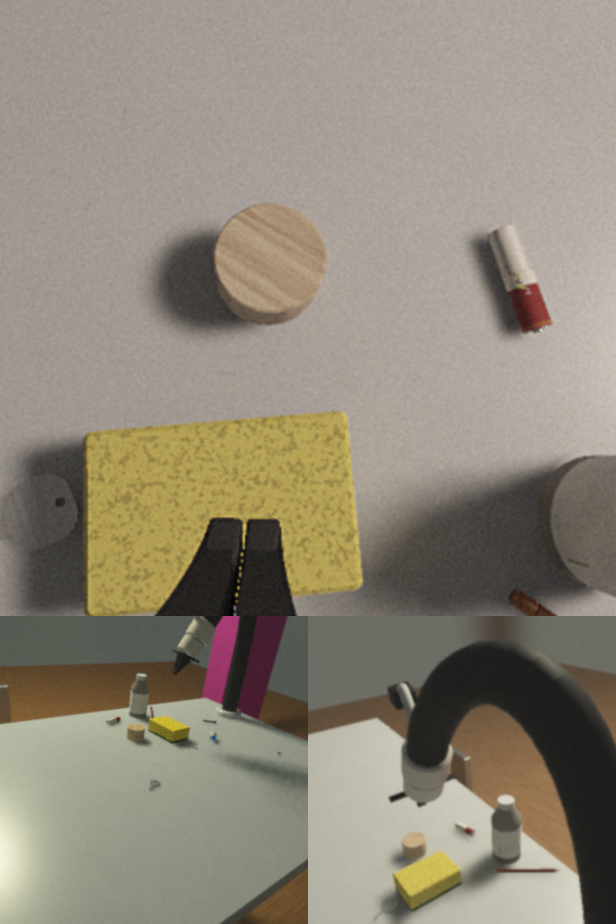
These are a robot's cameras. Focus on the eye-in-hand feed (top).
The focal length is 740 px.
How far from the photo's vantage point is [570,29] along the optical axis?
0.382 metres

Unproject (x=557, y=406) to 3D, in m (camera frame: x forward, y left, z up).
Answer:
(0.342, -0.115, -0.045)

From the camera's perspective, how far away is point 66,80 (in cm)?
35.5

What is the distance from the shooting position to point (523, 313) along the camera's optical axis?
33.7 centimetres

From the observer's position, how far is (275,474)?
290 mm

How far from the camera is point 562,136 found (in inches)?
14.53

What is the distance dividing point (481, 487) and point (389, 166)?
6.17 inches

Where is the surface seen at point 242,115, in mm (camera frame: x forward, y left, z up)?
(358, 32, 95)

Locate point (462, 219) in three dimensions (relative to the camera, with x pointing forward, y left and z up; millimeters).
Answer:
(356, -75, 44)

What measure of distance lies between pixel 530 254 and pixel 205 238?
157mm

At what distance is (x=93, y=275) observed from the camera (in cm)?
33.7

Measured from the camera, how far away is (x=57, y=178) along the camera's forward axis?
13.57 inches

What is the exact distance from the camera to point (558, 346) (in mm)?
347

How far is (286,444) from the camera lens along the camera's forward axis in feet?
0.958
